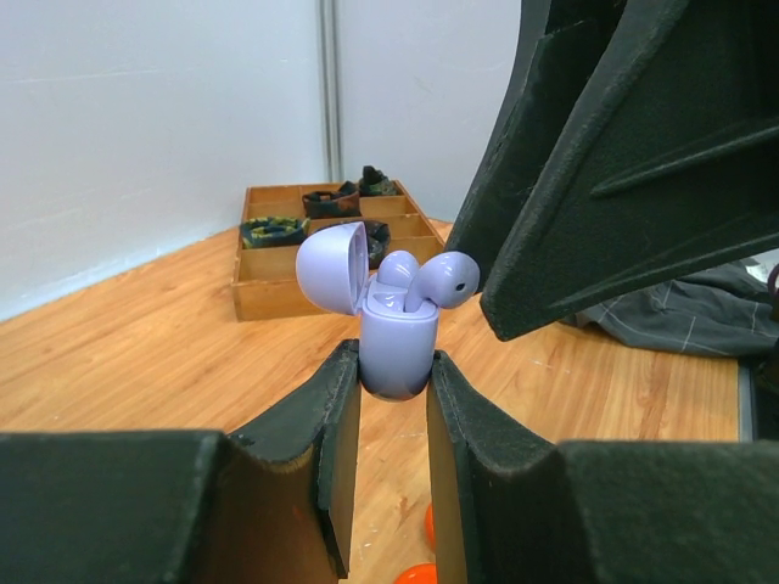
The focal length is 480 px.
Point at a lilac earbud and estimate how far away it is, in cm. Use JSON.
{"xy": [447, 279], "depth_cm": 12.1}
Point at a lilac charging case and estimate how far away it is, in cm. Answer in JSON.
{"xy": [336, 282], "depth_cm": 11.8}
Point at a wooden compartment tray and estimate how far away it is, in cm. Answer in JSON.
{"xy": [265, 291], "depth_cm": 52.2}
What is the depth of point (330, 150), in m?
0.964
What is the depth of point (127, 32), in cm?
58.4
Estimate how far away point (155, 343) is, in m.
0.495
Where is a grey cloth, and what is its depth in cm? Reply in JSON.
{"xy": [712, 313], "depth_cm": 50.9}
